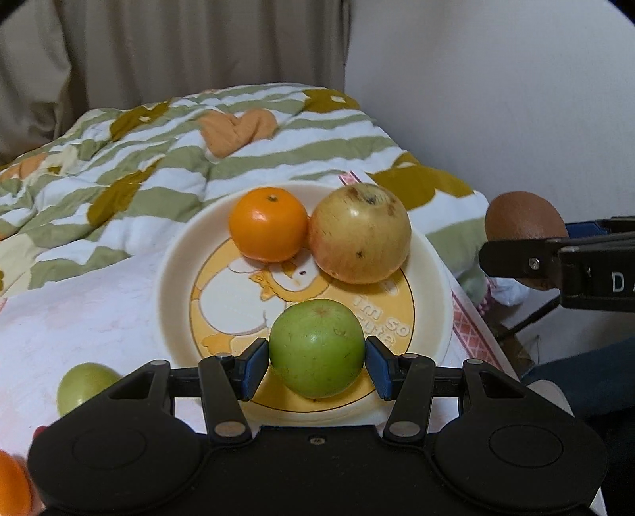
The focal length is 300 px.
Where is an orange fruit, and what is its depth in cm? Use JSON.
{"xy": [268, 219], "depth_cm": 19.8}
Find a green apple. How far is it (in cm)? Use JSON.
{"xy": [316, 339], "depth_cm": 13.4}
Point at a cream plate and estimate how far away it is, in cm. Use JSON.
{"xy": [219, 300], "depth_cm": 20.5}
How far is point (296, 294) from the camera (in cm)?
21.4
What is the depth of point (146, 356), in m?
0.18
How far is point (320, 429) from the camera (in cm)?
6.4
